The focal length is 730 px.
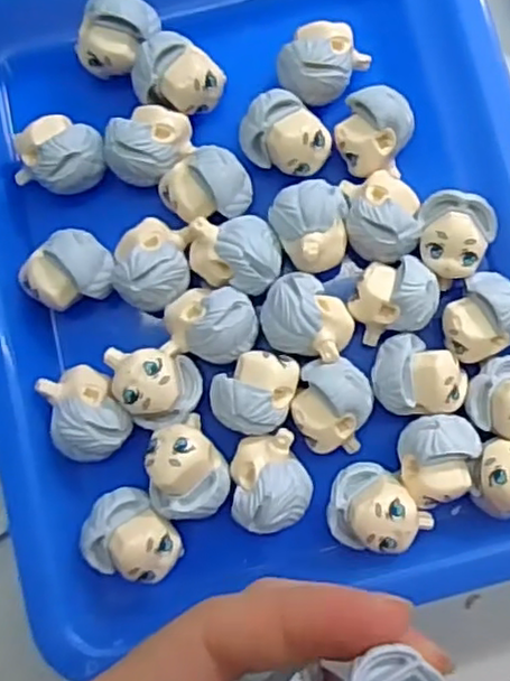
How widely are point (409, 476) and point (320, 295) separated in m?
0.06

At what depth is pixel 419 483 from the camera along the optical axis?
0.695 feet

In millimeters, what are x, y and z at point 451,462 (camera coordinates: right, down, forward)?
(57, 35, 211)

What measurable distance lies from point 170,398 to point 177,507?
3.2cm

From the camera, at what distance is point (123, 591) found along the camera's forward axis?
22.5 centimetres

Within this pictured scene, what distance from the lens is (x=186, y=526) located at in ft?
0.76

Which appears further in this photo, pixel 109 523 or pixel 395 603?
pixel 109 523

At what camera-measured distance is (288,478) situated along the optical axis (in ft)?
0.70

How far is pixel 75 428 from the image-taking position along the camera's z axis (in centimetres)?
21.5

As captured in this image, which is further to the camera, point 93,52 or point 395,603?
point 93,52

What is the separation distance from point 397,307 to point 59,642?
134 mm

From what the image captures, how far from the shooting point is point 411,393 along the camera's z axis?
8.38 inches

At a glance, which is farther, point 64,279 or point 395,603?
point 64,279

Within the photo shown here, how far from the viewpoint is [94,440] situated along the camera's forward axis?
0.22m

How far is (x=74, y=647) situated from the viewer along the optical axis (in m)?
0.21

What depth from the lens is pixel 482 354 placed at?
0.22 m

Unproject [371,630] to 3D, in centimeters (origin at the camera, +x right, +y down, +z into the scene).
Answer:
(2.3, 5.7, 14.5)

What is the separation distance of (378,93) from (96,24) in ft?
0.30

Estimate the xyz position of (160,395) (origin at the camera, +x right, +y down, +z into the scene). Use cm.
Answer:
(-2.7, 1.6, 21.3)

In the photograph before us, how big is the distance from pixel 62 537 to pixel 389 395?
104mm

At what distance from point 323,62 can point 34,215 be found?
0.11 metres
